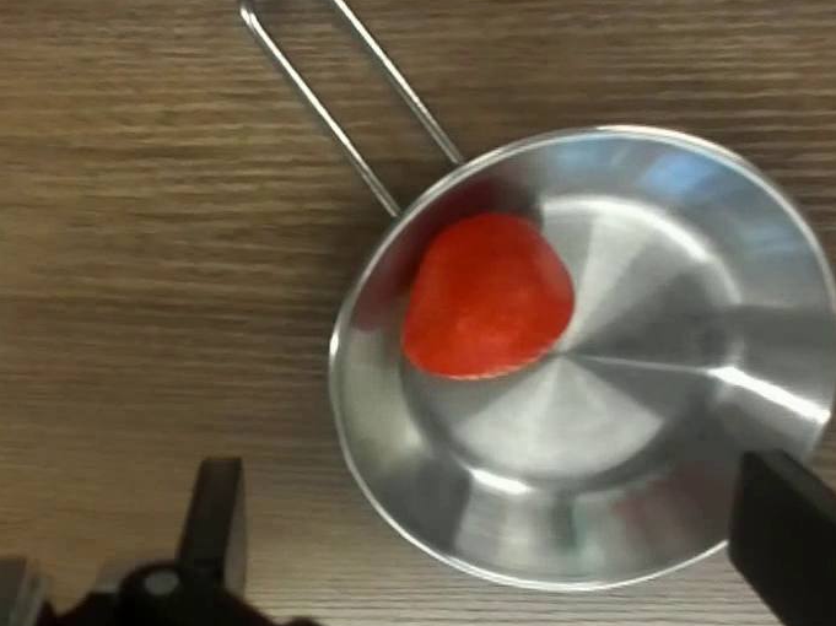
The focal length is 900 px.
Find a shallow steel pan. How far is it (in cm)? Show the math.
Pixel: (651, 422)
Opposite edges: (389, 520), (567, 129)
Size in pixels = √((567 - 389)² + (520 - 129)²) = 430 px
True size ≈ 12.1 cm
Depth = focal length × true size / size in pixels = 900 × 12.1 / 430 = 25.3 cm
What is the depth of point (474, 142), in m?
0.25
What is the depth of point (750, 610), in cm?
29.3
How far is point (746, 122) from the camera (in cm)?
23.7
